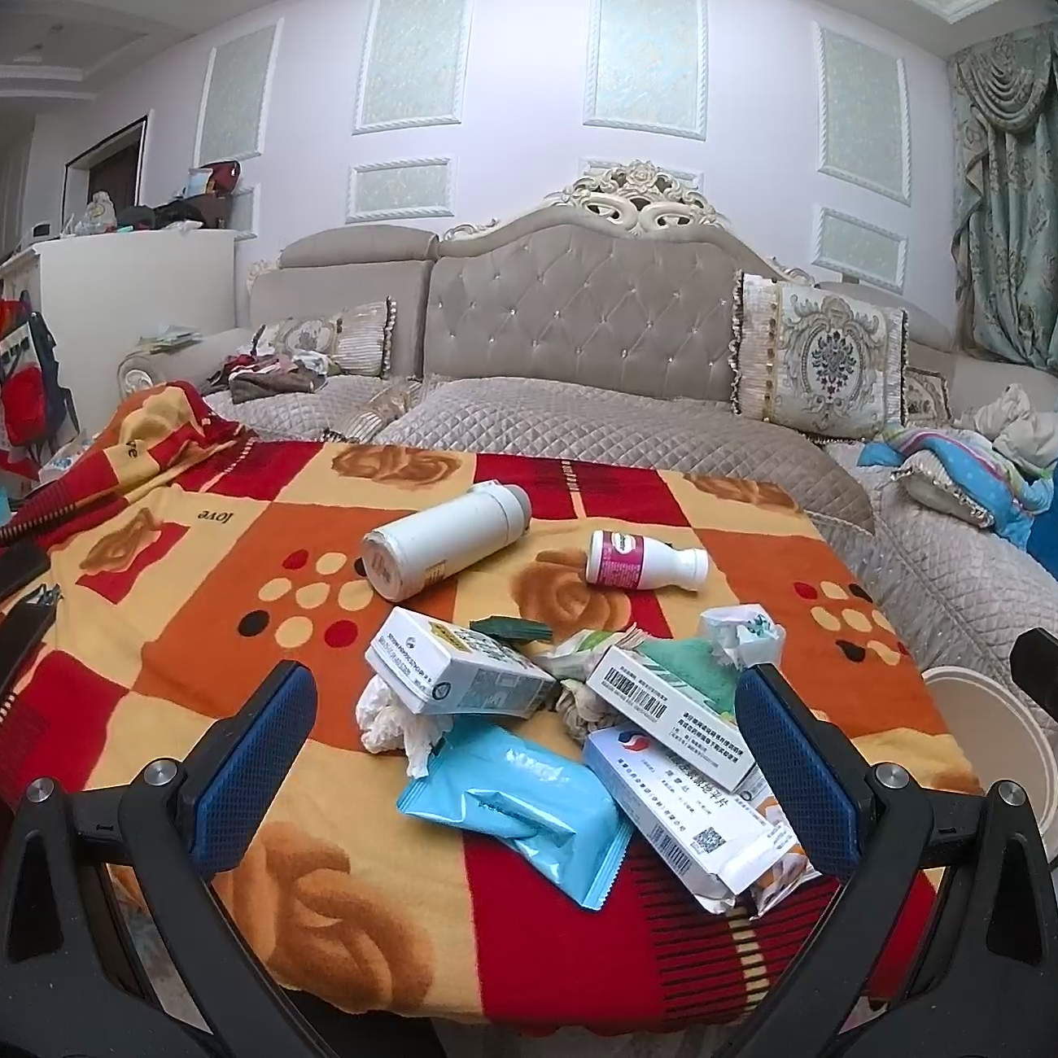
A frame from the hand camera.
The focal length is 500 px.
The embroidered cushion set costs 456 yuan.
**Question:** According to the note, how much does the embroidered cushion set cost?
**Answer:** It costs 456 yuan.

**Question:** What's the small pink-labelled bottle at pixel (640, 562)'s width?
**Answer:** 4.8 centimeters.

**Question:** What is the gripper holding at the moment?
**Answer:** Nothing

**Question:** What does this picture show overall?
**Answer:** Two gripper arms reach toward a patterned cloth scattered with small boxes, bottles and packets, with a large tufted headboard behind.

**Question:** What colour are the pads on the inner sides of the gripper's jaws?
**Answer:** The pads are blue.

